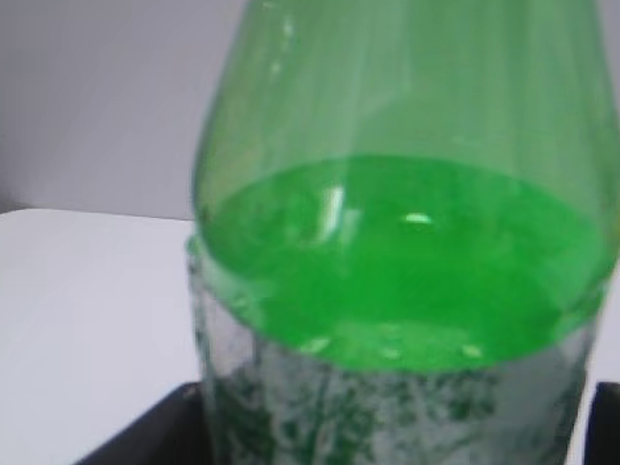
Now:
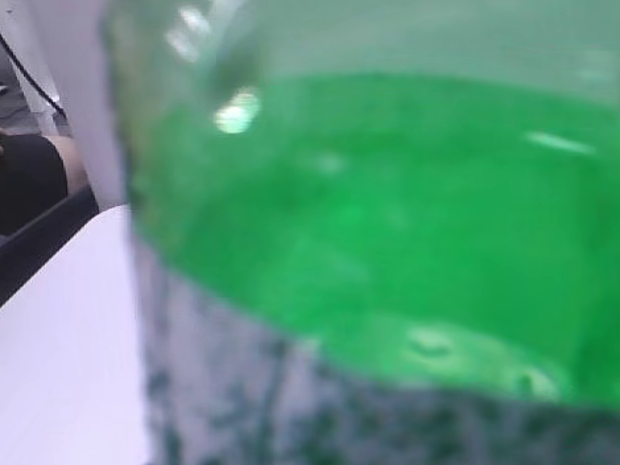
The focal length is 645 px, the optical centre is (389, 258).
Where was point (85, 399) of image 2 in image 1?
out of view
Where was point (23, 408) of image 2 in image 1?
out of view
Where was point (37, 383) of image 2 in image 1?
out of view
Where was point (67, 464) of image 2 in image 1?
out of view
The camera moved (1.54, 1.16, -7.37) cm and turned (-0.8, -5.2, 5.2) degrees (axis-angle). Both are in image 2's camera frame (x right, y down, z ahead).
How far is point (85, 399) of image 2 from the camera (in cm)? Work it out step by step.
Match in image 1: out of view, so can't triangulate
Depth ≈ 28.4 cm
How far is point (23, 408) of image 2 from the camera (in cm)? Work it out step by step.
Match in image 1: out of view, so can't triangulate
Depth ≈ 27.9 cm
